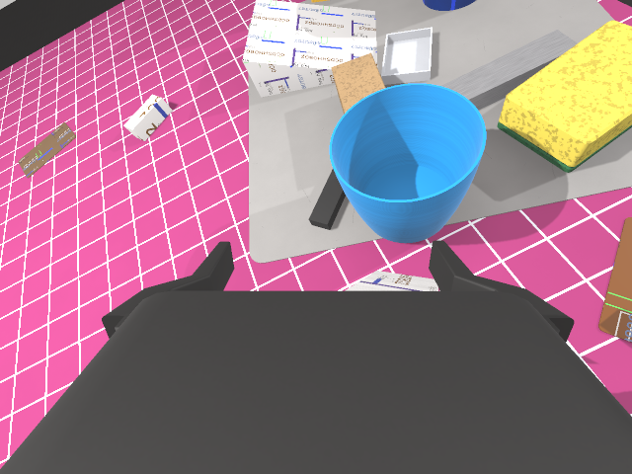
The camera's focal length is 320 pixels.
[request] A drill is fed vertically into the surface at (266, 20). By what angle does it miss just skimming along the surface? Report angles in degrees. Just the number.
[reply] 71
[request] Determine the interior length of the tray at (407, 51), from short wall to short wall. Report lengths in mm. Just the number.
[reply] 63
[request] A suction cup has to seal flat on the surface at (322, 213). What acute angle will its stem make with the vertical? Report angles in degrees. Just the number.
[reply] 0
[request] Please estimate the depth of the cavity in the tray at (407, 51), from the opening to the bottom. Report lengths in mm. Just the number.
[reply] 9
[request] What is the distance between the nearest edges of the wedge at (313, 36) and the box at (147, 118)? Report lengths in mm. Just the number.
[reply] 128
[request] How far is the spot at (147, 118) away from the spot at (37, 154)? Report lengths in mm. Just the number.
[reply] 205
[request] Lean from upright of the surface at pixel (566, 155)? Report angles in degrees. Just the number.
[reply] 0
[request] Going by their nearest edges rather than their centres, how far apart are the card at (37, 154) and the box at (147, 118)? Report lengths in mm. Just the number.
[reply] 115
